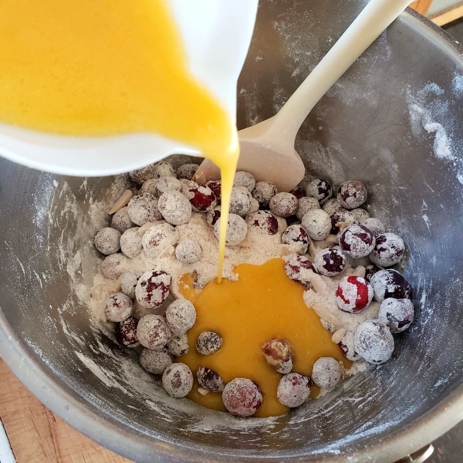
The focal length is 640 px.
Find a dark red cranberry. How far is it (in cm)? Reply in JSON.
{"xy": [389, 285], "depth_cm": 27.3}
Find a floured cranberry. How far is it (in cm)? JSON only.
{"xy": [374, 342], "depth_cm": 25.7}
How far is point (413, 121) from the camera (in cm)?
27.8
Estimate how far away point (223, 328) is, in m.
0.275
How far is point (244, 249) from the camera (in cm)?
29.2
